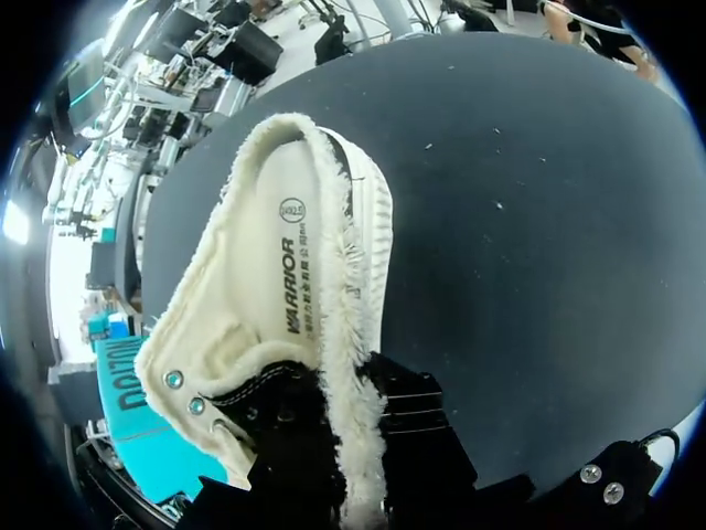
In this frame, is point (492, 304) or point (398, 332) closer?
point (492, 304)

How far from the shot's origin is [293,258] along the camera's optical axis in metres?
0.093

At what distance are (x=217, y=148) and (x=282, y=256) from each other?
0.820 ft

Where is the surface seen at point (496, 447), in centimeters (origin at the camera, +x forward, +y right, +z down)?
(9.3, 8.4, 10.8)

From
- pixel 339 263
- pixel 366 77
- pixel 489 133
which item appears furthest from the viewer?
pixel 366 77

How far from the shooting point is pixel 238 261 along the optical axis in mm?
95

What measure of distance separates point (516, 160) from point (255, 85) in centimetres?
228.7

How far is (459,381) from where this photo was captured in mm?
109

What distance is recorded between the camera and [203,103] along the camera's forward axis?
1108 mm

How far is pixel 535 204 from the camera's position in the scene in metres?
0.094

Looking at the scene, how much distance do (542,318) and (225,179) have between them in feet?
0.961

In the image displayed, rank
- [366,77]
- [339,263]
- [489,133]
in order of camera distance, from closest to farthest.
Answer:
1. [339,263]
2. [489,133]
3. [366,77]

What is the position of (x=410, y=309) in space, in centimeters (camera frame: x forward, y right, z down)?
(12.3, 2.8, 2.1)

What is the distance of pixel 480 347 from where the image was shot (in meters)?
0.106

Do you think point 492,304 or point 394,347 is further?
point 394,347

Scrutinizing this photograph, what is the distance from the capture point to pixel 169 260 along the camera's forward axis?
0.279 meters

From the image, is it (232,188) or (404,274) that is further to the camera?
(404,274)

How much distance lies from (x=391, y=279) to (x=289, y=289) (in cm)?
5.7

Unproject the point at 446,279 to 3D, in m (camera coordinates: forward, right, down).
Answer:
(0.116, 0.045, 0.004)

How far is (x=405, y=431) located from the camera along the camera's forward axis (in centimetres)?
6.1

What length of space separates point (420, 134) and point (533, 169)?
0.071 metres

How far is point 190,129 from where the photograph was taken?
4.599 feet

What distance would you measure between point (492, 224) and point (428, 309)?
0.057m
